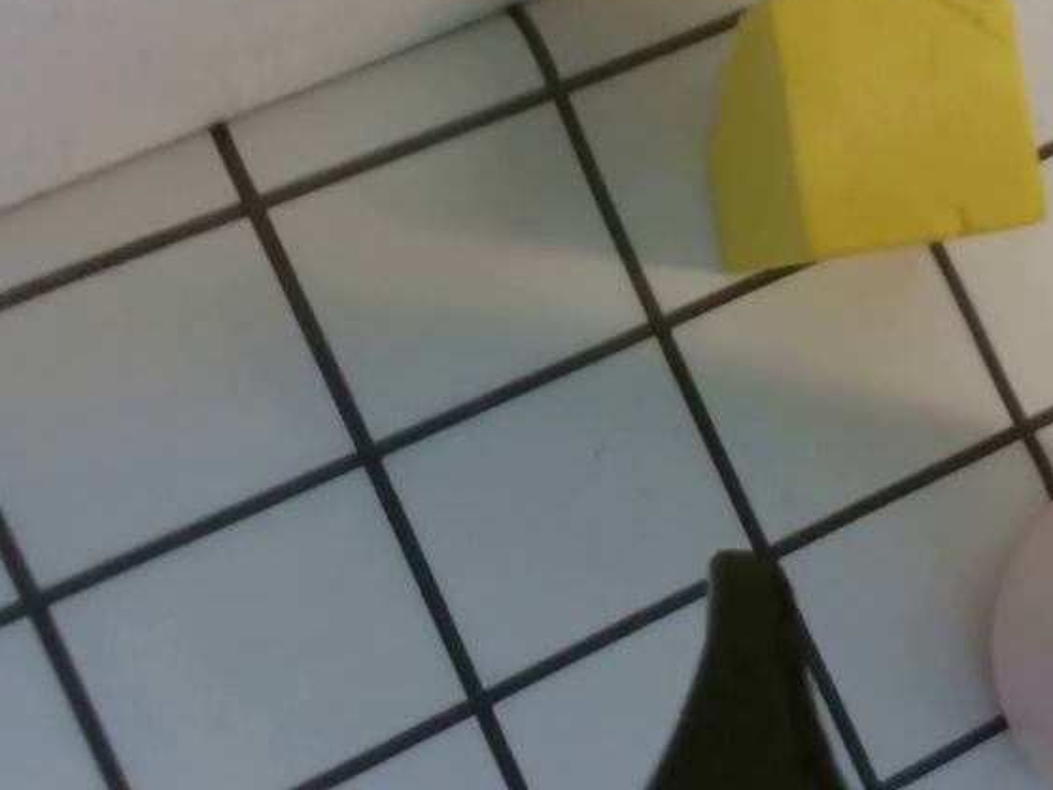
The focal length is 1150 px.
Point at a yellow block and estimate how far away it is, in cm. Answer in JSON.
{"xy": [876, 110], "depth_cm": 18.3}
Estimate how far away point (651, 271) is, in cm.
22.4
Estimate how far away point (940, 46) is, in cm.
18.5
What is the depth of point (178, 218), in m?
0.210
